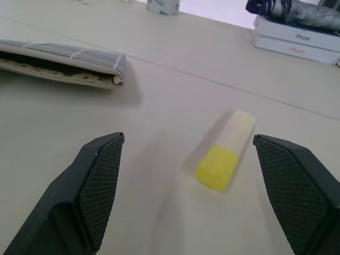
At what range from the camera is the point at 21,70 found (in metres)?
0.189

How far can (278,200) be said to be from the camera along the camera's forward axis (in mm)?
79

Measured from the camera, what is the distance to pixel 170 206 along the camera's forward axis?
12.4cm

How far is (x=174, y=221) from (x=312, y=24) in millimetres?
526

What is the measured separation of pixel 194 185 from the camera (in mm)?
139

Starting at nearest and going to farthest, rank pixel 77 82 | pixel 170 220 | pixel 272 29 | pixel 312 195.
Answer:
1. pixel 312 195
2. pixel 170 220
3. pixel 77 82
4. pixel 272 29

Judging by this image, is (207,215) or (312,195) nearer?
(312,195)

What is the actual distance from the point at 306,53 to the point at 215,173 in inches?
17.76

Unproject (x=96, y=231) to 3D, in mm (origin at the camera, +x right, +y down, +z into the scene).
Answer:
(-23, 33, 66)

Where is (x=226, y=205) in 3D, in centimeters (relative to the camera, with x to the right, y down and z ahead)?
(3.6, 4.8, 12.9)

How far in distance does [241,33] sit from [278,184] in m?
0.545

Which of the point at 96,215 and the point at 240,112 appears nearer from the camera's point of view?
the point at 96,215

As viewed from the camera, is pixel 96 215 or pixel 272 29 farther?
pixel 272 29

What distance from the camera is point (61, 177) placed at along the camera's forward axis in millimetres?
62

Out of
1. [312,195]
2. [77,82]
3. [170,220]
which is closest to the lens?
[312,195]

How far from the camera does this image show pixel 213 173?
141 mm

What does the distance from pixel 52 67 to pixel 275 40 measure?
44.3cm

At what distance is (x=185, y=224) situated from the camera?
0.383 ft

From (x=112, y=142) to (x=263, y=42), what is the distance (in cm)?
47.8

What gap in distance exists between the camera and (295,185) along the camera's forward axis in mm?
69

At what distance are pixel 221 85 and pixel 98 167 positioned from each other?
9.80 inches

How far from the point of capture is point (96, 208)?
0.067 m

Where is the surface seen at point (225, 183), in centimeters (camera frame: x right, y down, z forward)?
(3.8, 3.7, 13.8)
